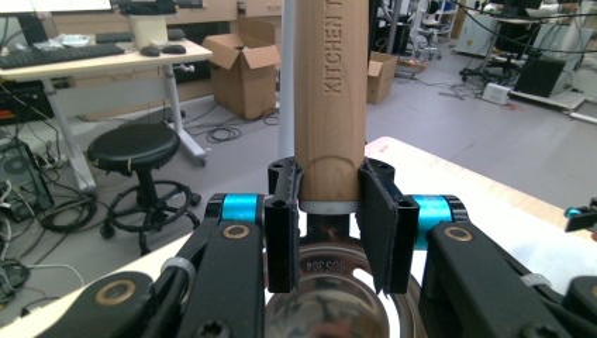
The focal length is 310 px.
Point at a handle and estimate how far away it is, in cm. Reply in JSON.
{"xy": [331, 106], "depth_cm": 9.9}
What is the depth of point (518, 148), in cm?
222.8
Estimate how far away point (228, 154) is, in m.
1.911
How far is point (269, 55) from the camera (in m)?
2.122
